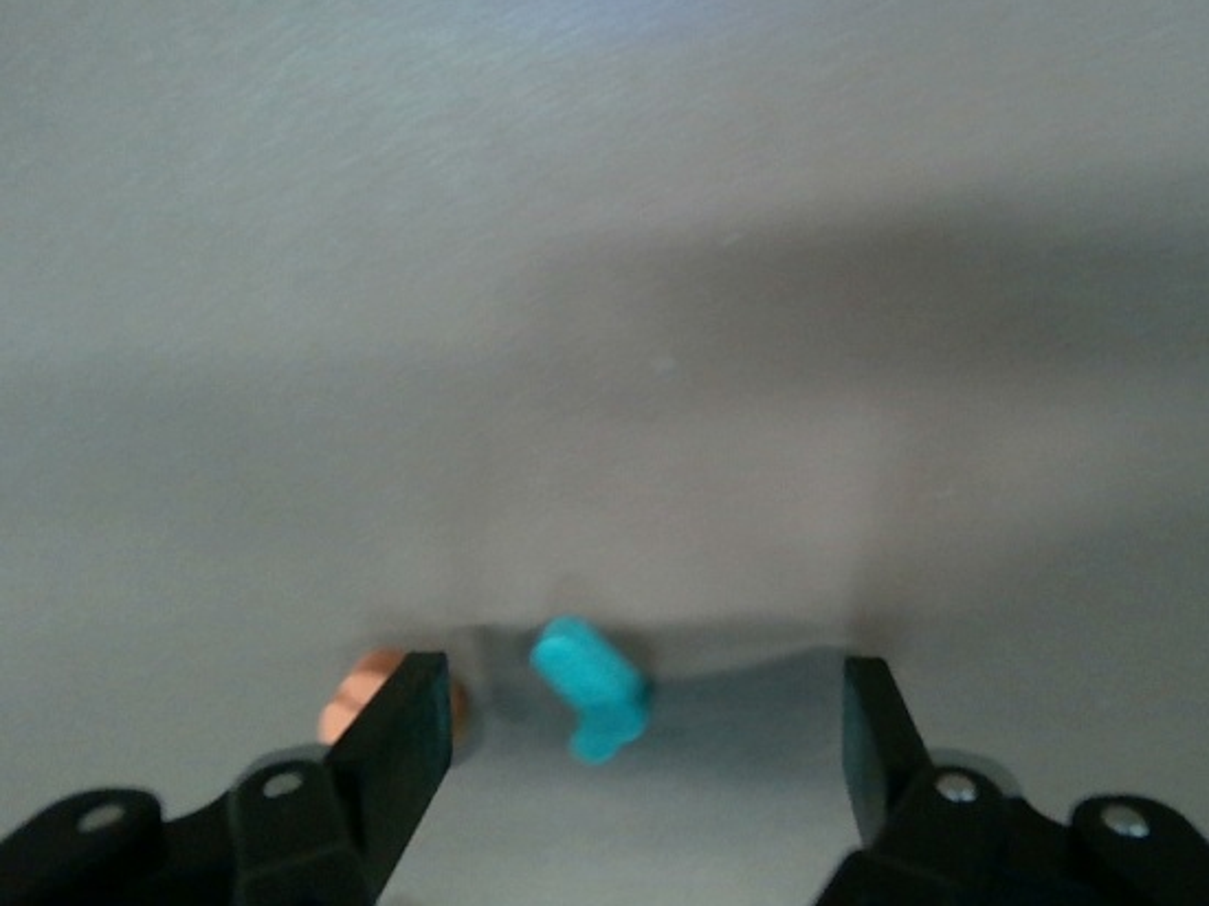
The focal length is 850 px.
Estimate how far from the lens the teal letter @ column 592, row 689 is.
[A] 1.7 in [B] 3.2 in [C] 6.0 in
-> C
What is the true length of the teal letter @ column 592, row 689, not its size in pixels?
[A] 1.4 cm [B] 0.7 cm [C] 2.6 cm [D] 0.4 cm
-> C
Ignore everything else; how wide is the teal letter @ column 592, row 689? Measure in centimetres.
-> 1.5 cm
